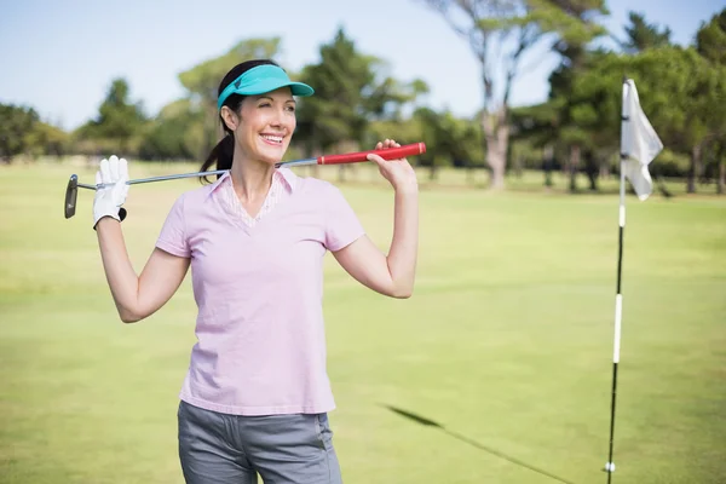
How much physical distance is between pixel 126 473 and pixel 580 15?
5035 centimetres

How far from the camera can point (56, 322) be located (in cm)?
943

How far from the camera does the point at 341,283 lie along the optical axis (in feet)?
42.6

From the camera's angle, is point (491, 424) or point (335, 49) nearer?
point (491, 424)

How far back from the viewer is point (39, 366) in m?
7.20

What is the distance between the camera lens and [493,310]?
10.3 metres

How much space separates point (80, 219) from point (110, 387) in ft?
59.2

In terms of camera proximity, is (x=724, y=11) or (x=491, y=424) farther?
(x=724, y=11)

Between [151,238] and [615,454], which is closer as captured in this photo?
[615,454]

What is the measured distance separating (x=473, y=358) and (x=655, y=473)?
2996mm

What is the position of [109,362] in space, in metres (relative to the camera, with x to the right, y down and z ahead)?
(-2.03, 0.97, 7.33)

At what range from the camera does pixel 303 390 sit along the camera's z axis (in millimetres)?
2209

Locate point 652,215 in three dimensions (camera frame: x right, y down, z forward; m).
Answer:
(8.40, -0.75, 26.50)

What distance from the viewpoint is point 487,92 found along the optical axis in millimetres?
48188

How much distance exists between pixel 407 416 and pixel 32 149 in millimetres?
49499

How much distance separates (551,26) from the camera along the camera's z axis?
47719 millimetres

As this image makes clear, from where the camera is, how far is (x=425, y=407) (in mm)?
5863

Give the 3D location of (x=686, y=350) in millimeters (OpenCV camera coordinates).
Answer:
(2815, 942, 7949)

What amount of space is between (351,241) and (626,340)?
22.1 feet

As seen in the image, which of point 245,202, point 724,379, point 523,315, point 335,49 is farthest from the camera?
point 335,49

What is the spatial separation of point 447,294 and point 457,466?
7.19 m

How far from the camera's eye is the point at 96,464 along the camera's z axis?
4652 millimetres

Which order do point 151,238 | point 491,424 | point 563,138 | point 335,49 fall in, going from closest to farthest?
point 491,424, point 151,238, point 563,138, point 335,49
